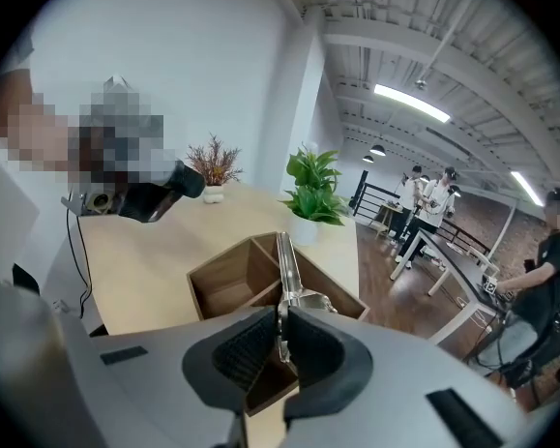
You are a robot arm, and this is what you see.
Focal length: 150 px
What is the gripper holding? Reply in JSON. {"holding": "shiny silver metallic object"}
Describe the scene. A gripper with black fingers reaches over a divided wooden box on a light wood table, where two potted plants also stand. Another gripper-like device is held up on the left. Behind, people stand and work near tables in a large room with a white arched ceiling and a wood floor.
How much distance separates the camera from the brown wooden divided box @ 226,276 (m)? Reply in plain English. The brown wooden divided box @ 226,276 lies at roughly 0.235 m from the camera.
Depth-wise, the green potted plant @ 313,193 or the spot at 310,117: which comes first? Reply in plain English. Of the green potted plant @ 313,193 and the spot at 310,117, nearest the camera position is the green potted plant @ 313,193.
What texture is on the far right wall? Reddish-brown brick
